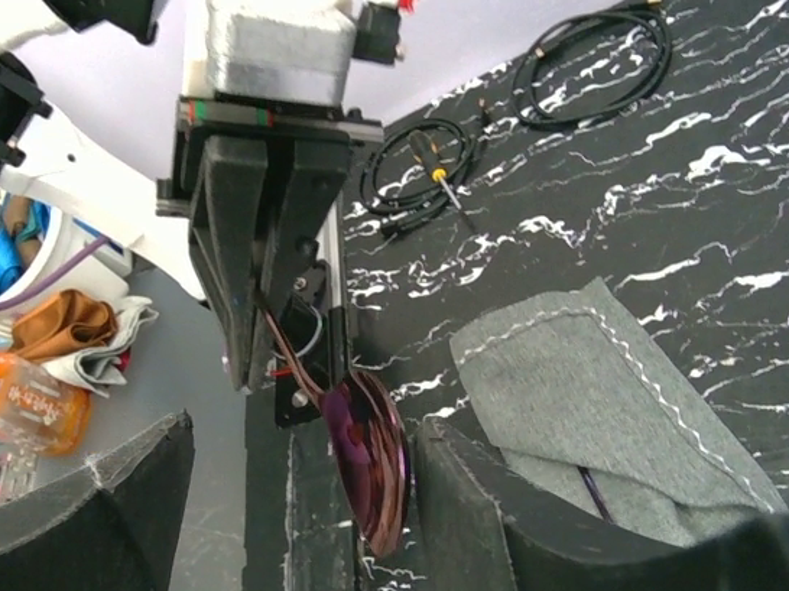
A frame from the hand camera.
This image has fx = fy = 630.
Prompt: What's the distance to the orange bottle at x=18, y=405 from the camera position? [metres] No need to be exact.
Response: 0.76 m

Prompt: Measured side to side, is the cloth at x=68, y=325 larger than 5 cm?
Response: yep

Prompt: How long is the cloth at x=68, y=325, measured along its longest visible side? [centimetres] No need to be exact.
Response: 14 cm

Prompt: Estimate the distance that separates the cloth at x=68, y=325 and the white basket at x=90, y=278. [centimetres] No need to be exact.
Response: 8 cm

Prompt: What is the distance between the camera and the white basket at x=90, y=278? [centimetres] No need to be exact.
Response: 85 cm

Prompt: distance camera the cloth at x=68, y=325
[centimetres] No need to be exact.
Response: 80 cm

